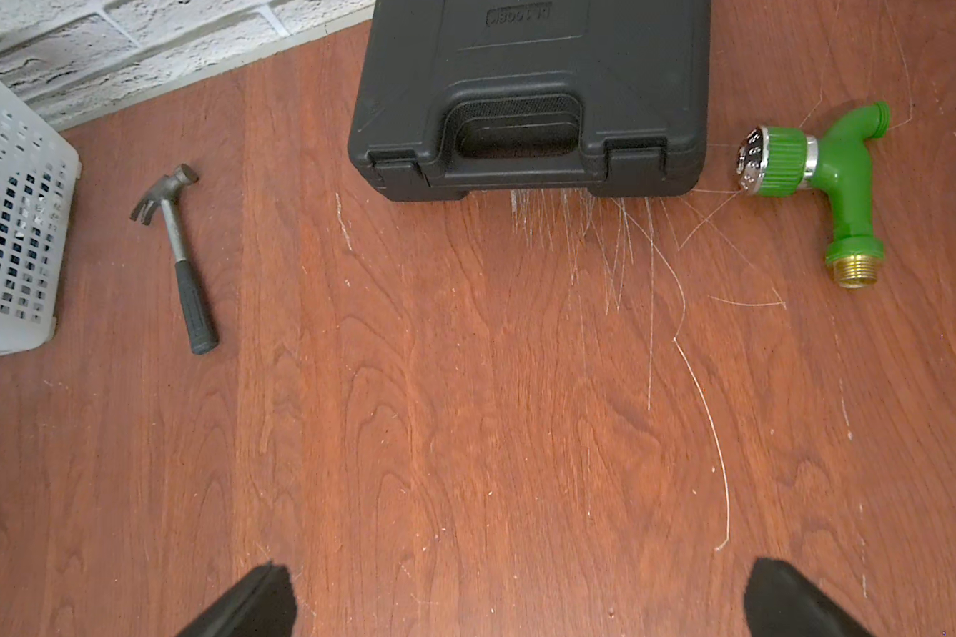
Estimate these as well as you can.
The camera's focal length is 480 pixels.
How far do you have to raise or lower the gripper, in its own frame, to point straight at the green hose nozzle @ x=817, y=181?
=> 2.8 cm up
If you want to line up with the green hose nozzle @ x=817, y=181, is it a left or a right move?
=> right
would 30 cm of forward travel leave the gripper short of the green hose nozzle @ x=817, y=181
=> Nope
